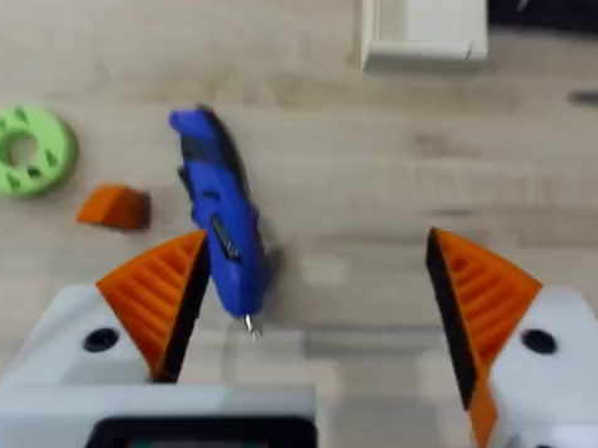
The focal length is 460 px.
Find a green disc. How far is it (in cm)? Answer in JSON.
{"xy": [21, 122], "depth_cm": 42.2}
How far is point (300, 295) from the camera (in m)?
0.435
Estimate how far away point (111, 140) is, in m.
0.444
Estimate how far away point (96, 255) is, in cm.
43.0
